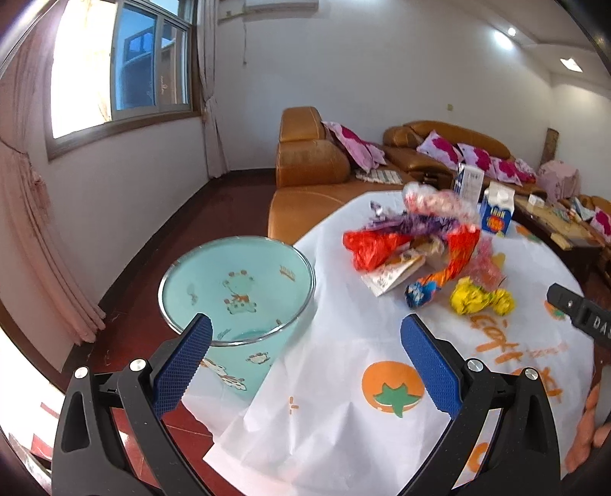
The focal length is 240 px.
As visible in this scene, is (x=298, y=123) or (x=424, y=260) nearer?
(x=424, y=260)

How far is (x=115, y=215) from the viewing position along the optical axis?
3.282 feet

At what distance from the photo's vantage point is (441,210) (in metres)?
0.29

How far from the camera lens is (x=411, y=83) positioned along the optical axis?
208.6 centimetres

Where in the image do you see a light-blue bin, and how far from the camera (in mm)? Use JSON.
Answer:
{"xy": [237, 290], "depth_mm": 441}

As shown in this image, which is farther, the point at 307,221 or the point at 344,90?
the point at 344,90

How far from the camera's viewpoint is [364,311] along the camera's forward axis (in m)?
0.24

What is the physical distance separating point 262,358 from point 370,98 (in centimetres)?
284.0

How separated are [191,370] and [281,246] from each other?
0.987 feet

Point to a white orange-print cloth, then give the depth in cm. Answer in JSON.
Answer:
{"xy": [344, 389], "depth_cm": 20.5}

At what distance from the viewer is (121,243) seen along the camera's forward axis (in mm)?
1066

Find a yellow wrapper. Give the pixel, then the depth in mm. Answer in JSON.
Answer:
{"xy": [480, 300], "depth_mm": 216}

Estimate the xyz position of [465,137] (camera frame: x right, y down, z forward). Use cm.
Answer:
(192.8, -136.9, 213.1)

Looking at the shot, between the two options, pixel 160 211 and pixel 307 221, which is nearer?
pixel 307 221

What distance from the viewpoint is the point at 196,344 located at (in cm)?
9.0

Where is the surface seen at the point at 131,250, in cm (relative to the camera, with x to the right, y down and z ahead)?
(-107.5, -0.5, 116.0)

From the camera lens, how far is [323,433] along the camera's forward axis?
0.593 ft

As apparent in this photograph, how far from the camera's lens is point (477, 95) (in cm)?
202.3

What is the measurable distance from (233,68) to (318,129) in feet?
5.42

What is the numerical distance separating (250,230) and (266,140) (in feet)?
4.36
